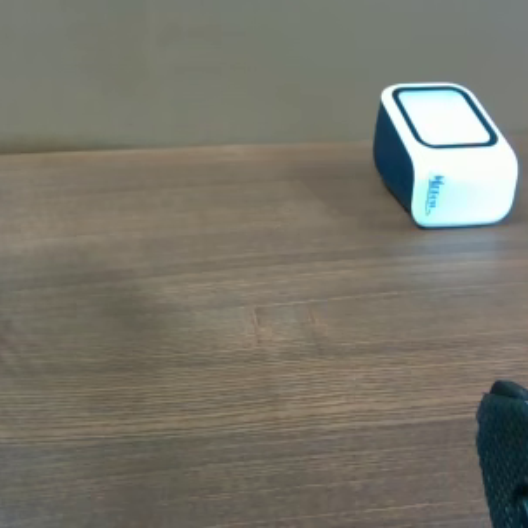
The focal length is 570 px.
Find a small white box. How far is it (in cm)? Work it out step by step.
Location: (445, 161)
Opposite edges: (375, 155), (514, 155)
Apparent size = 514 - 375 = 139 px
Physical size ~ 11.7 cm
Distance = focal length * physical size / apparent size = 570 * 11.7 / 139 = 48.0 cm
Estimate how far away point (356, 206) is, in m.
0.508
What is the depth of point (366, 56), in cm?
59.9
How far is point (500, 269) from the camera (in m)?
0.422
